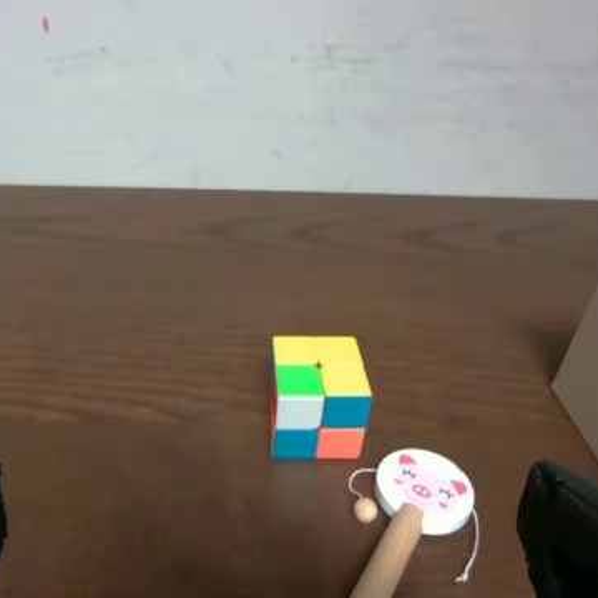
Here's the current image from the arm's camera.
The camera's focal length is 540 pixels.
After the wrist spins the camera half a turn around its viewing axis, where would the multicoloured cube @ x=323, y=397 be relative to the pig-face rattle drum: left or right?
right
Measured horizontally, which is nearer the right border of the photo: the multicoloured cube @ x=323, y=397 or the pig-face rattle drum?
the pig-face rattle drum
